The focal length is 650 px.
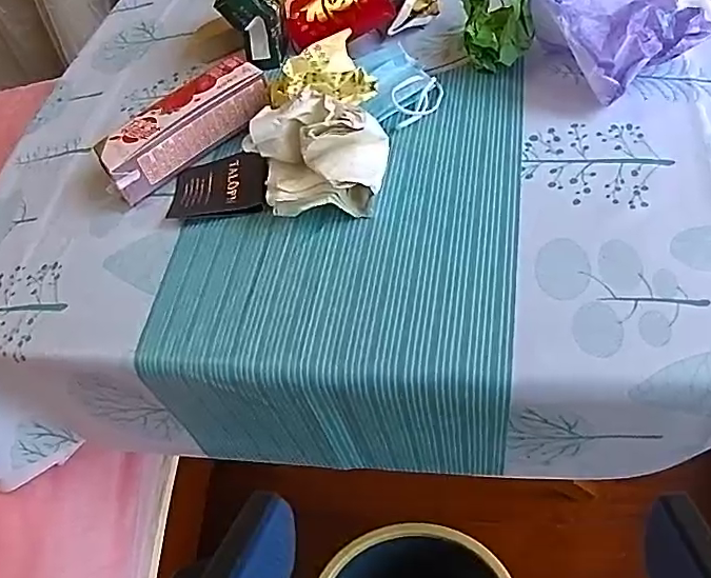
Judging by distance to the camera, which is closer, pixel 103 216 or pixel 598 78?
pixel 598 78

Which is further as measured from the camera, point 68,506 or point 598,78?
point 68,506

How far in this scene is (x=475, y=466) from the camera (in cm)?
43.5

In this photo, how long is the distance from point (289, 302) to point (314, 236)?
0.051 m

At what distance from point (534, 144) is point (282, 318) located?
0.681 feet

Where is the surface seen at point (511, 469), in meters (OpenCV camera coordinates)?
(0.107, 0.126, 0.429)

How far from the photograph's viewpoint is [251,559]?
10.2cm

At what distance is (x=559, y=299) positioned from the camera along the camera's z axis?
1.159 feet

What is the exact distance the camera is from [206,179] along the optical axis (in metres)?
0.462

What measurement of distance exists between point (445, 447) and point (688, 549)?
1.083ft

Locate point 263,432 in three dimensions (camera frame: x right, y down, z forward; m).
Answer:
(-0.064, 0.096, 0.429)

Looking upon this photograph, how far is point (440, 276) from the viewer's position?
0.377 m

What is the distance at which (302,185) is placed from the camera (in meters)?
0.402

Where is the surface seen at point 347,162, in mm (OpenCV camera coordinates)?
(-6, -76, 387)

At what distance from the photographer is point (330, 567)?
0.682 m

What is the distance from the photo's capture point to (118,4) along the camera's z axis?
0.693 metres

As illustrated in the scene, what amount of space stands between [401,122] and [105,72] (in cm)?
33.7

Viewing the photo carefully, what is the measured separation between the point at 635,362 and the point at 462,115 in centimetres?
22.6

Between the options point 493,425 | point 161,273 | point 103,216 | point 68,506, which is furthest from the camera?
point 68,506

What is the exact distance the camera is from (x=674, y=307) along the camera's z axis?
0.335 m

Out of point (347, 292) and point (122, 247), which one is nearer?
point (347, 292)

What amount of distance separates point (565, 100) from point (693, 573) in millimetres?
422

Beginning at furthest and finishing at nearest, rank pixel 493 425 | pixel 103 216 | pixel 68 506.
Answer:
pixel 68 506 > pixel 103 216 > pixel 493 425
